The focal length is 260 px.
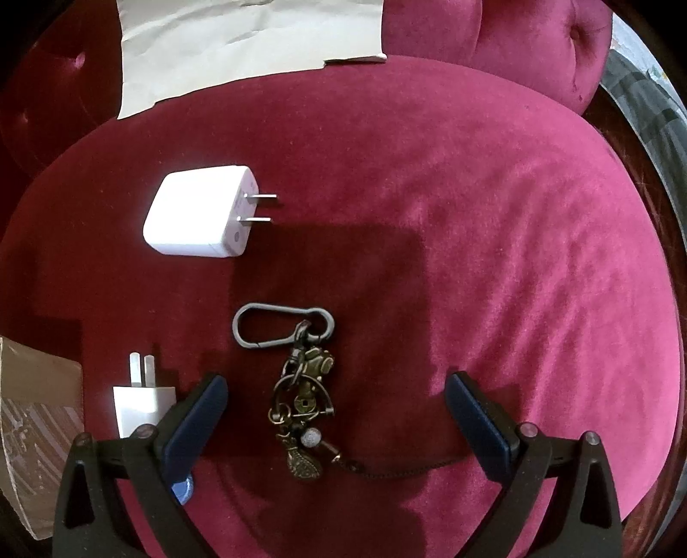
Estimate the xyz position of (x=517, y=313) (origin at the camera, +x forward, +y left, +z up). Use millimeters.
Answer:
(114, -91, -8)

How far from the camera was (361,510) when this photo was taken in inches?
3.56

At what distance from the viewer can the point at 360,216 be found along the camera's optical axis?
127mm

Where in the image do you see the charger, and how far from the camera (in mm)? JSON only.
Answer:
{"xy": [198, 219], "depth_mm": 100}

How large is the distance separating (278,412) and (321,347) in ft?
0.11

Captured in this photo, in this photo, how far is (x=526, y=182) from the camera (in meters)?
0.14

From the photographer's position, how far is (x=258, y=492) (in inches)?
3.63

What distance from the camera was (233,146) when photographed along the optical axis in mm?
143

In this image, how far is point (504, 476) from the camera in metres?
0.05

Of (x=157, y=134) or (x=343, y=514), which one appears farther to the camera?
(x=157, y=134)

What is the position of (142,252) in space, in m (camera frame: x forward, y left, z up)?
(0.123, 0.118, 0.027)

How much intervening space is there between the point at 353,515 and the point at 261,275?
12.1cm

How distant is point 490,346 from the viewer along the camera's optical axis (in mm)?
110

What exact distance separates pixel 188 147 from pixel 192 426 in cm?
18.2

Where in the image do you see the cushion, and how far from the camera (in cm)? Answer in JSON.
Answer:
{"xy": [493, 214], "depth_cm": 12.8}

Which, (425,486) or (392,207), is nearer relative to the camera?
(425,486)

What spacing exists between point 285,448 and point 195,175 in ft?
0.44

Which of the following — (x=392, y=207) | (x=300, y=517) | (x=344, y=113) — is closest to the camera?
(x=300, y=517)

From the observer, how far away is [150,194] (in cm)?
13.5
